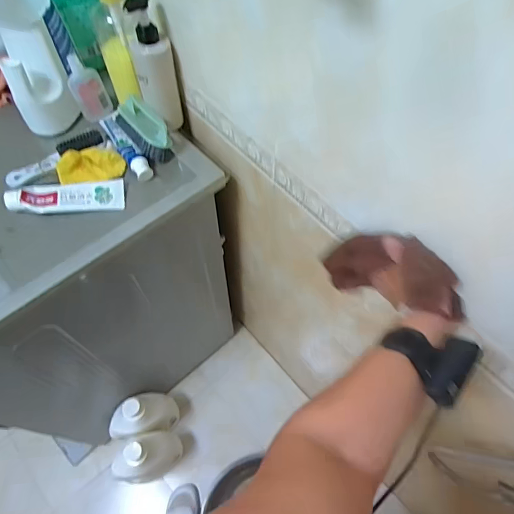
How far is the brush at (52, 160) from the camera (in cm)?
68.0
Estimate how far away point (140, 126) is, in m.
0.694
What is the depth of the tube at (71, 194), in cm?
66.2
